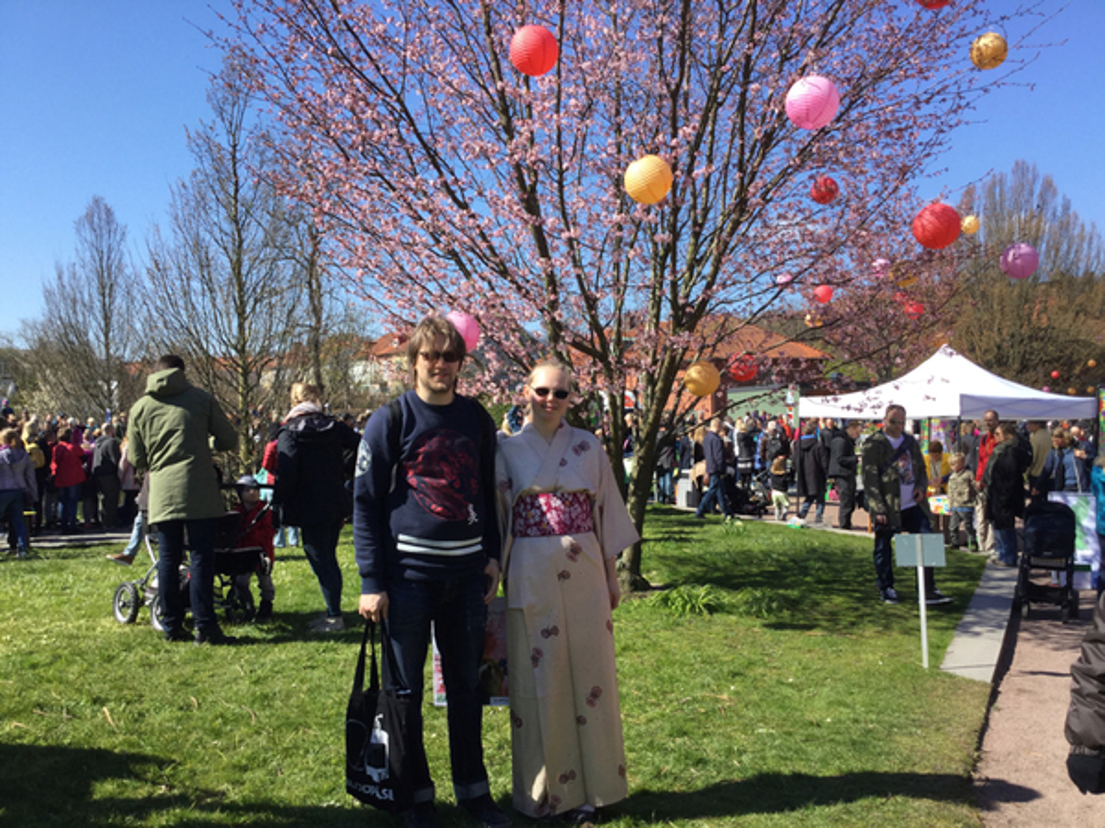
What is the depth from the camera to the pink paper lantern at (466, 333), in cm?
699.2
